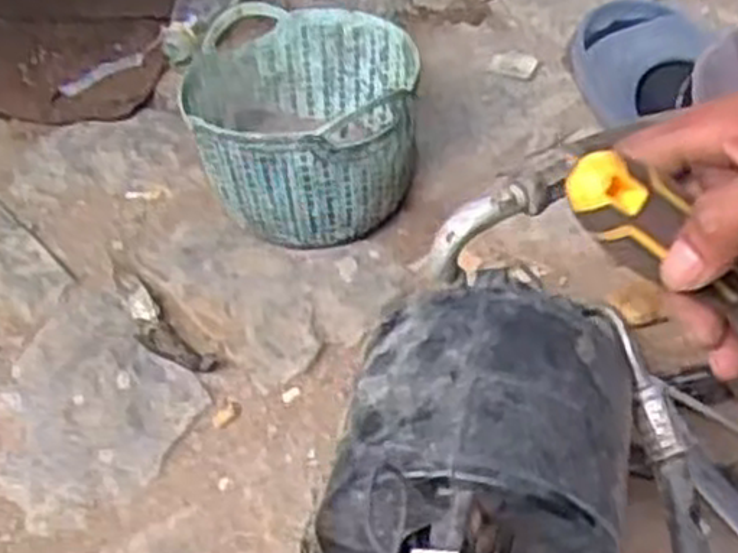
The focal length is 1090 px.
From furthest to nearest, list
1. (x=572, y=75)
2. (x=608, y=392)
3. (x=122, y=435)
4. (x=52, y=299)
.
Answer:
(x=572, y=75), (x=52, y=299), (x=122, y=435), (x=608, y=392)

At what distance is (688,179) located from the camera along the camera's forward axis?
0.414 m

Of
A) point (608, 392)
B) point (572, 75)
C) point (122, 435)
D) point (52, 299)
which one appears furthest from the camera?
point (572, 75)

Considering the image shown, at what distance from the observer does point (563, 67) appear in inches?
40.15

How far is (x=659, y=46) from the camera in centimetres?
94.8

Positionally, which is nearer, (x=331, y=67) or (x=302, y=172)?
(x=302, y=172)

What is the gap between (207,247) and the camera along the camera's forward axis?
0.891 meters

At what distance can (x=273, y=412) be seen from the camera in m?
0.802

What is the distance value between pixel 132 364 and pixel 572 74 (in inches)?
19.17

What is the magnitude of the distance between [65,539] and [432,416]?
39.1 cm

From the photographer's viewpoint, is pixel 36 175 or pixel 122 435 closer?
pixel 122 435

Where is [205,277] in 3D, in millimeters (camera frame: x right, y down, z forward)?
(-129, 1, 866)

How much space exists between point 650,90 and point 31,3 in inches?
23.94

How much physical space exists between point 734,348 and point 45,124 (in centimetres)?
74.6

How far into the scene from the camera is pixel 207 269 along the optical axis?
34.25 inches

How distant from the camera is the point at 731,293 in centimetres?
40.4

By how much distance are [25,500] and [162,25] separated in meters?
0.492

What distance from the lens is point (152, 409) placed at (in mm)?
797

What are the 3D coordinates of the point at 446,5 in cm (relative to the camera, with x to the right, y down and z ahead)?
(7.8, -27.2, 108.7)

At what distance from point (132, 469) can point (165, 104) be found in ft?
1.364

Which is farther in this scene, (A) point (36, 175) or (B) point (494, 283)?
(A) point (36, 175)

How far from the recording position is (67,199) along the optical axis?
94.0 centimetres

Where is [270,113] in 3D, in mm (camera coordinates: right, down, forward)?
(-83, -139, 926)
